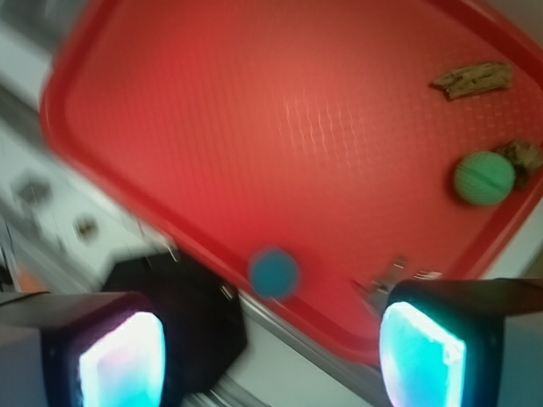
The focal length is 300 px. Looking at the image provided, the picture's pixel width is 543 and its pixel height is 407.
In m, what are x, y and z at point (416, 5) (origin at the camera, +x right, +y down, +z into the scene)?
(0.119, -0.161, 0.229)

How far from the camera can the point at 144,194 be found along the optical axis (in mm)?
262

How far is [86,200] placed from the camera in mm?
278

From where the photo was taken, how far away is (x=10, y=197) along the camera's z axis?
285mm

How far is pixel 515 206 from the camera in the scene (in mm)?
228

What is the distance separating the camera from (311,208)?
0.821 feet

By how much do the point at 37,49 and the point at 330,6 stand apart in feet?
0.936

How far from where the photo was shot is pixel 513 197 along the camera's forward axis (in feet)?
0.761

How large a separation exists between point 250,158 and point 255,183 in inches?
0.85

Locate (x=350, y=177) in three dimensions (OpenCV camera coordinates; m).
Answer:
(0.066, -0.021, 0.245)

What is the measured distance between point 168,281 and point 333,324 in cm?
15.1

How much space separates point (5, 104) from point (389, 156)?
0.380 metres

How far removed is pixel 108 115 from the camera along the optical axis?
0.259 m

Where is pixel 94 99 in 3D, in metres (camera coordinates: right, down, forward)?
(-0.165, -0.097, 0.259)

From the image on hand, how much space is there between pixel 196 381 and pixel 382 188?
9.48 inches

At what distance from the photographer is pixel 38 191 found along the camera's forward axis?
28.1 centimetres

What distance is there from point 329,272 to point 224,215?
0.104 meters

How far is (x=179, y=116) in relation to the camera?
25.3 cm
